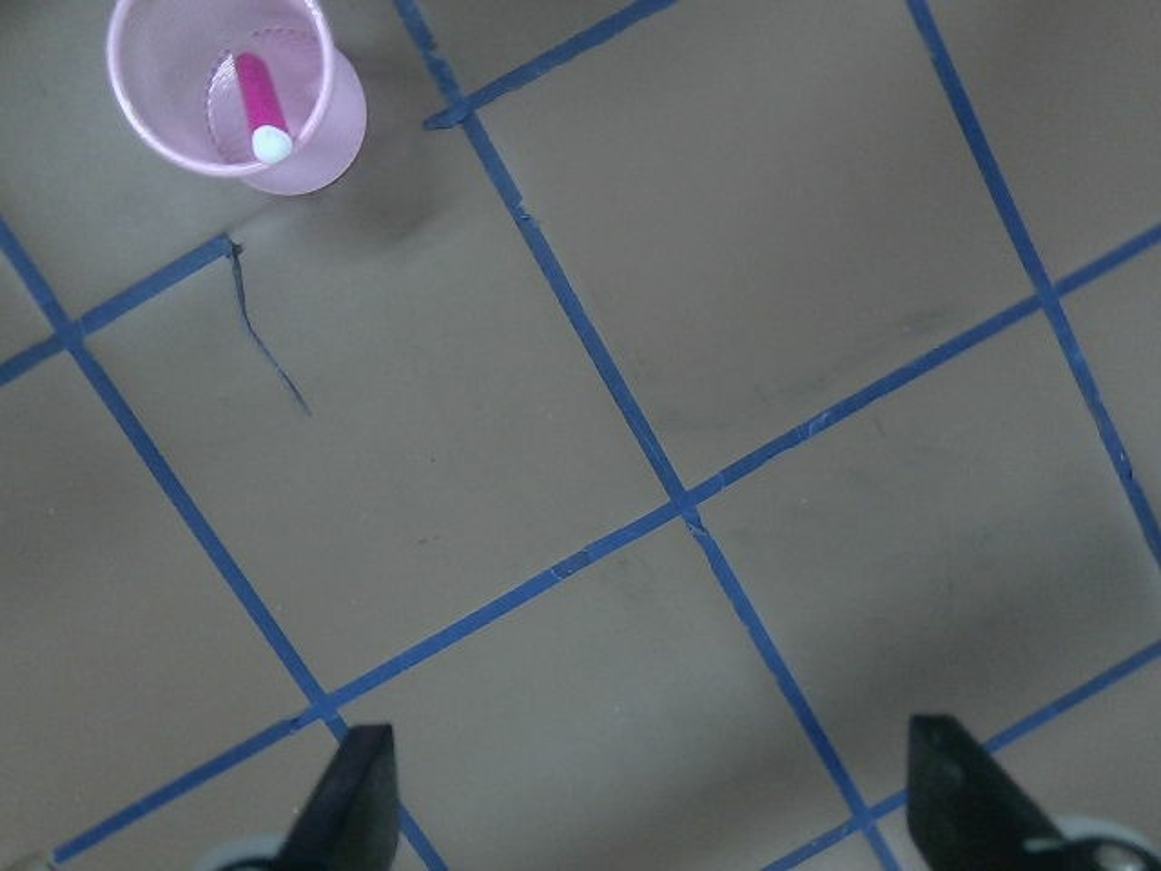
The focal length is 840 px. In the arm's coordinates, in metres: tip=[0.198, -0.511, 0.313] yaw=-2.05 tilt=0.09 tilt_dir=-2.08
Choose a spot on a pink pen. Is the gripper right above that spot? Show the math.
Pink pen: pixel (273, 144)
Where the gripper would land: (557, 474)
Error right in the picture ~ -0.113 m
Error up in the picture ~ 0.154 m
Picture right, in the arm's axes = (cos(yaw), sin(yaw)) = (cos(-2.05), sin(-2.05)) = (-0.461, -0.887)
Picture up, in the arm's axes = (-sin(yaw), cos(yaw)) = (0.887, -0.461)
Move = error right * picture right + error up * picture up = -0.113 * (-0.461, -0.887) + 0.154 * (0.887, -0.461) = (0.189, 0.029) m
Goal = tip + move = (0.198, -0.511) + (0.189, 0.029) = (0.387, -0.482) m
Length of the move = sqrt(0.189**2 + 0.029**2) = 0.191 m
Lined up (within 0.02 m)? 0.191 >= 0.02, so no
